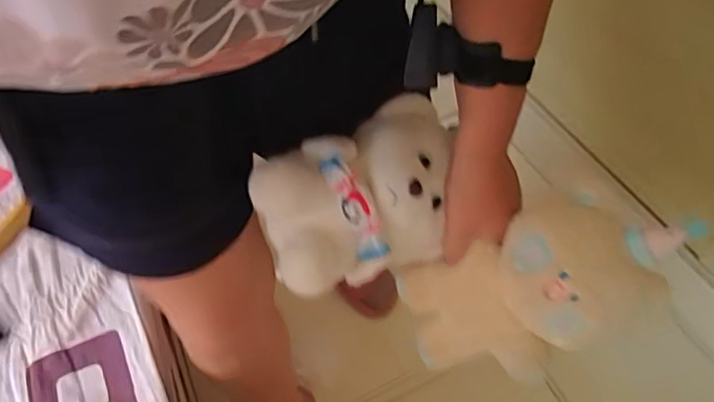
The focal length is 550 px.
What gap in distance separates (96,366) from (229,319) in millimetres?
222

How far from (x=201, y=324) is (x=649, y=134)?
0.771 meters

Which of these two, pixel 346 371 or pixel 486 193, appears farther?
pixel 346 371

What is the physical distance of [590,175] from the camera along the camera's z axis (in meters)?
1.015

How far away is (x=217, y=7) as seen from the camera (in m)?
0.246

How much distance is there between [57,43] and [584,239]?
406mm

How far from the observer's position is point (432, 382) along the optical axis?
1.054m

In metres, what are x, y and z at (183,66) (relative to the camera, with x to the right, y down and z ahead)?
(-0.082, -0.064, 0.263)

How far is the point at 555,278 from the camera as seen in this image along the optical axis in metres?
0.459

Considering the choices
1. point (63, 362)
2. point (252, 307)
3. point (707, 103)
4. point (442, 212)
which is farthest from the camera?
point (707, 103)

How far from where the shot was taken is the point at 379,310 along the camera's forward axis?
1.069 meters

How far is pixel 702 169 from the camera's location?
0.837m

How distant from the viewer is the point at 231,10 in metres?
0.251

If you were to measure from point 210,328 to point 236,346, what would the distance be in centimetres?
4.2

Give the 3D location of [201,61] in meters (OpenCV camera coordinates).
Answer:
(-0.075, -0.067, 0.267)

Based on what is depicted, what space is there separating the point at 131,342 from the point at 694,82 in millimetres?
896

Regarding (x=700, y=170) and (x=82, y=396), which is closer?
(x=82, y=396)

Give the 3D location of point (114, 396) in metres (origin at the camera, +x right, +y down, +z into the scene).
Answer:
(-0.298, 0.241, 0.686)

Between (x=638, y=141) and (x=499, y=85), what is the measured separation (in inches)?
24.03

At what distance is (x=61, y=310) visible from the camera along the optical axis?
0.767 metres

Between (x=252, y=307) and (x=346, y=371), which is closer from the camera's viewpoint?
(x=252, y=307)

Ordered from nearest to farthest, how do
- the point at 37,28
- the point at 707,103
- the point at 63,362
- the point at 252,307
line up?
1. the point at 37,28
2. the point at 252,307
3. the point at 63,362
4. the point at 707,103

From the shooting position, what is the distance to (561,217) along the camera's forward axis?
0.473m
